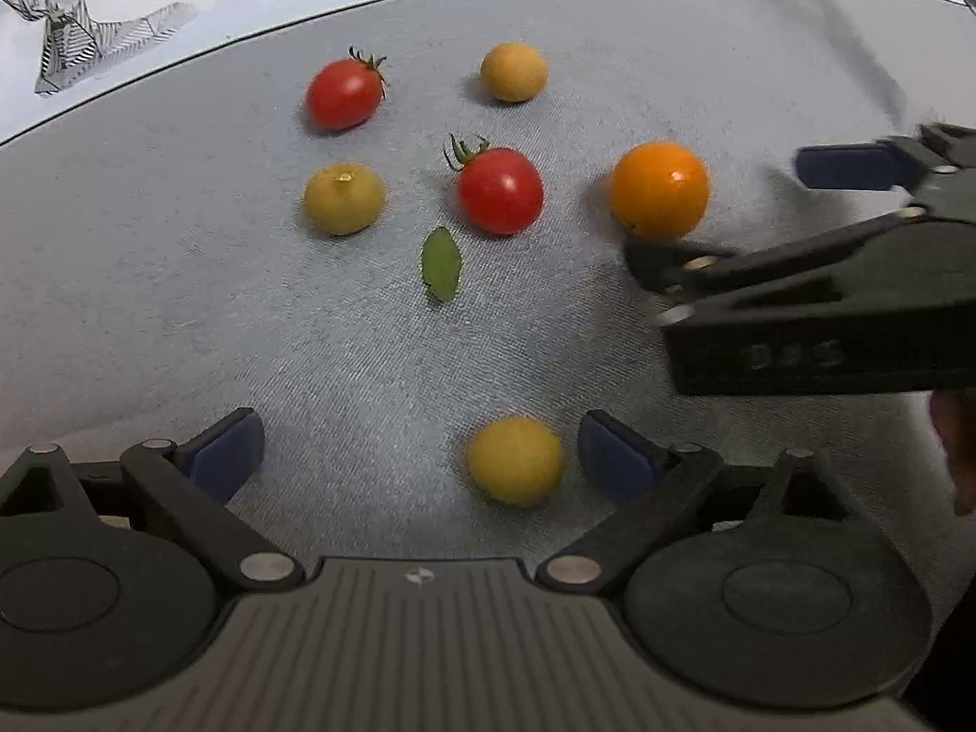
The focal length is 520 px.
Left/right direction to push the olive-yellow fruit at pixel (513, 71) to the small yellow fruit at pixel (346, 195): left.
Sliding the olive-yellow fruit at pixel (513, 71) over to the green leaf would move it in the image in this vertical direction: down.
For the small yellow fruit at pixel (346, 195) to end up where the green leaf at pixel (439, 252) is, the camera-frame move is 3 centimeters right, 2 centimeters down and 0 centimeters forward.
